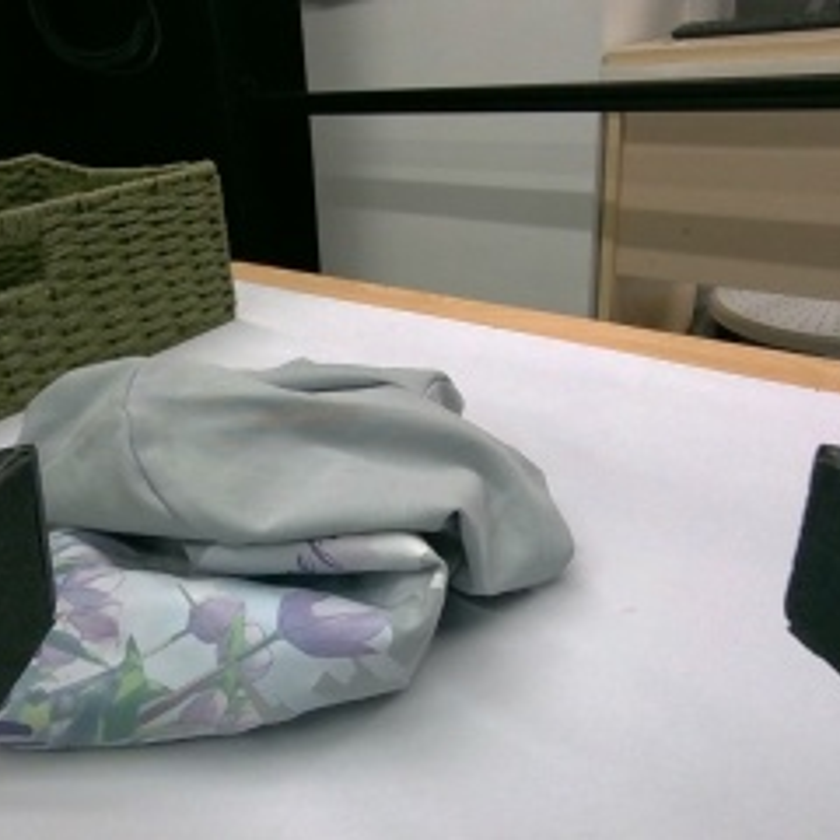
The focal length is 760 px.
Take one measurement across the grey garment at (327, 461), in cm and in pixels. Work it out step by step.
Real span ≈ 19.3 cm
Opposite edges: (29, 411), (550, 499)
Span in the image = √((550 - 29)² + (499 - 411)²) = 528 px
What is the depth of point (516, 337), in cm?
50.2
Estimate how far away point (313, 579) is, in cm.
25.6
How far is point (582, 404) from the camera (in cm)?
41.1
